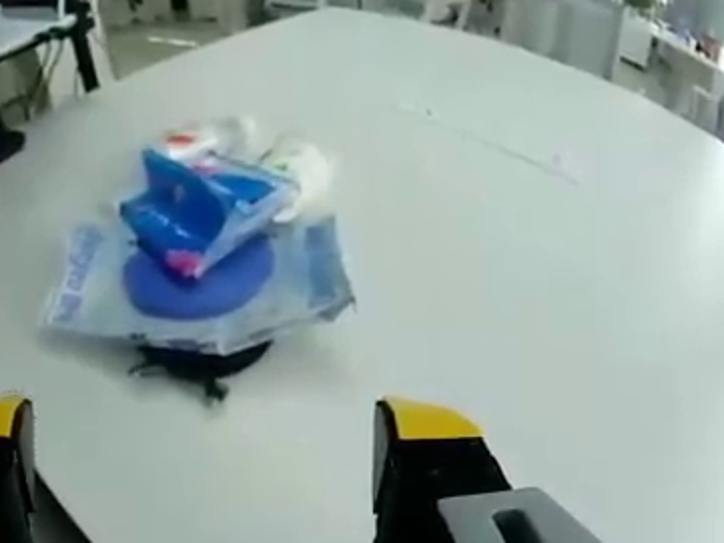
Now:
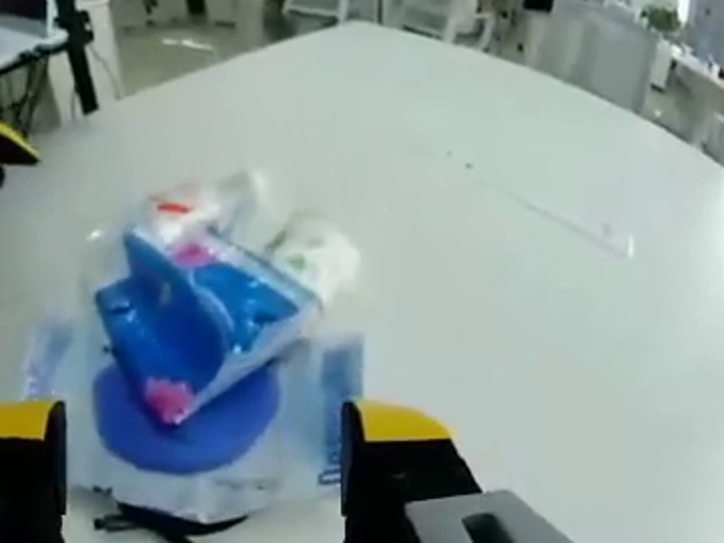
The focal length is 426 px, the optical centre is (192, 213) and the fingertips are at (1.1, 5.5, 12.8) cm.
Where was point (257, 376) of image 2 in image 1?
[254, 242]
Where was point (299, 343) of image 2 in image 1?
[286, 224]
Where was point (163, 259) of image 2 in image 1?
[177, 165]
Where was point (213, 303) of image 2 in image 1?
[218, 189]
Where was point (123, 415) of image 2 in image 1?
[150, 282]
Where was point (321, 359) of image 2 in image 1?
[304, 233]
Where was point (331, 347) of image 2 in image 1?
[311, 224]
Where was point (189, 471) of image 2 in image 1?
[207, 316]
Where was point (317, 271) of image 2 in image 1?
[297, 174]
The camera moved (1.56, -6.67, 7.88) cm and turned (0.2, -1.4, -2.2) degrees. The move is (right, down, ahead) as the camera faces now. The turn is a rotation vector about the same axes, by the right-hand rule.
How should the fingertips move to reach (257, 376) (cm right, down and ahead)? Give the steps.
Match in image 1: (254, 242)
Lens distortion: small
With the camera's turn undone = (254, 242) rotated by (-0.2, 1.4, 2.2) degrees = (263, 246)
Parallax in y = 246 - 376 = -130 px
Pixels from centre = 246 - 213 = 33 px
Depth = (focal length * move down - pixels from centre * move ahead) / parallax = (426 * (-6.67) - 33 * 7.88) / (-130) = (-2841.42 - 260.04) / (-130) = -3101.46 / (-130) = 23.9 cm
Right of the camera ~ 3.9 cm
Down from the camera ~ 9.7 cm
From the fingertips = (right, down, depth) - fingertips = (3.9, 9.7, 23.9) - (1.1, 5.5, 12.8) = (2.8, 4.2, 11.1) cm
Would closing now pinch that exact spot? no
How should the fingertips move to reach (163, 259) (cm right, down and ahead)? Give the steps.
Match in image 1: (177, 165)
Lens distortion: small
With the camera's turn undone = (177, 165) rotated by (-0.2, 1.4, 2.2) degrees = (189, 166)
Parallax in y = 166 - 259 = -93 px
Pixels from centre = 166 - 213 = -47 px
Depth = (focal length * move down - pixels from centre * move ahead) / parallax = (426 * (-6.67) - (-47) * 7.88) / (-93) = (-2841.42 - (-370.36)) / (-93) = -2471.06 / (-93) = 26.6 cm
Right of the camera = (x - centre x) * depth / focal length = (163 - 192) * 26.6 / 426 = -1.8 cm
Down from the camera = (y - centre y) * depth / focal length = (259 - 213) * 26.6 / 426 = 2.9 cm
From the fingertips = (right, down, depth) - fingertips = (-1.8, 2.9, 26.6) - (1.1, 5.5, 12.8) = (-2.9, -2.6, 13.8) cm
Would closing now pinch that exact spot? no
